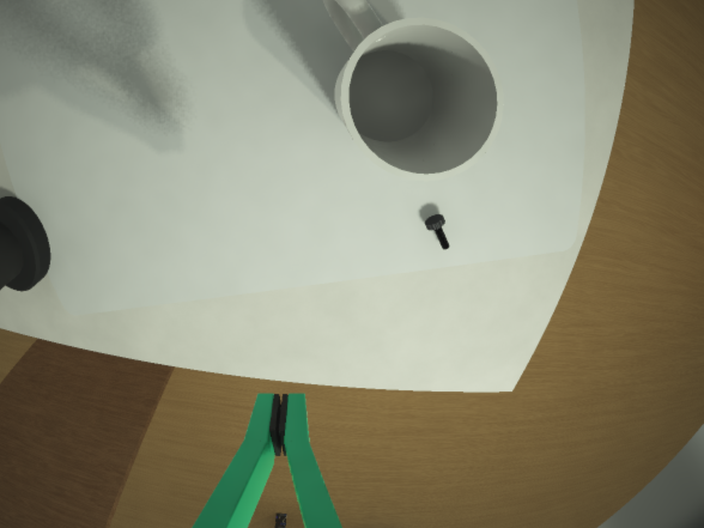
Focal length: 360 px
### Lateral offset direction of the bolt @ (440,232) relative to the TCP: left or right?
I'm going with right.

### how far do I still have to push forward to be even with the bolt @ (440,232)
Roughly 13.7 cm.

### Is the gripper going to be short of point (82,284) even after moving 20 cm in the direction it points?
No.

